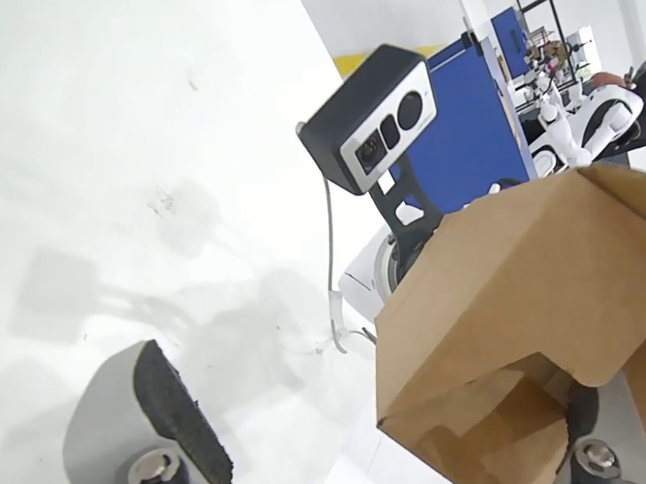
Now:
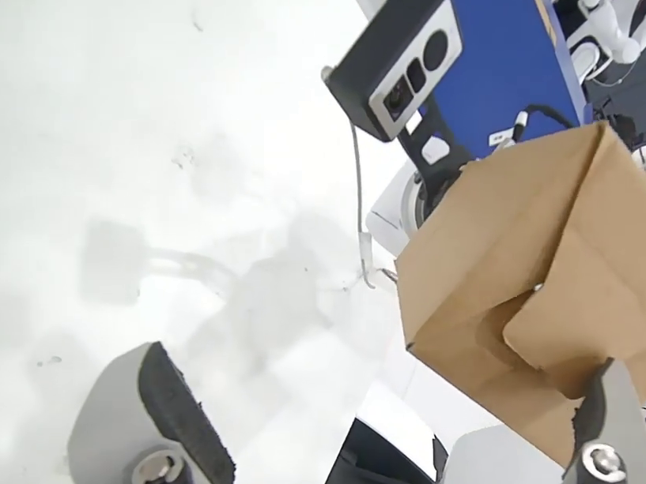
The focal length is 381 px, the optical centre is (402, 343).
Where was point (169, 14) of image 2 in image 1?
[165, 70]
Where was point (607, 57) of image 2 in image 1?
[563, 163]
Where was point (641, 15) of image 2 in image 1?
[592, 130]
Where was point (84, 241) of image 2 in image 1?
[32, 272]
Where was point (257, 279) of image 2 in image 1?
[222, 331]
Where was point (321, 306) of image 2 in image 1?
[289, 365]
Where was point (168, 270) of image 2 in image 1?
[124, 312]
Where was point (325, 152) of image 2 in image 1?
[306, 215]
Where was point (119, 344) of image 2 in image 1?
[50, 389]
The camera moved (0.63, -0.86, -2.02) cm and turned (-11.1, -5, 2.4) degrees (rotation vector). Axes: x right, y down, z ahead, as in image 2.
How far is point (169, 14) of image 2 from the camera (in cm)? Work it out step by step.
Match in image 1: (165, 70)
Lens distortion: too large to triangulate
Depth: about 30.7 cm
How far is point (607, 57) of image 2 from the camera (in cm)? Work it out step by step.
Match in image 1: (563, 163)
Lens distortion: too large to triangulate
Depth: about 194.0 cm
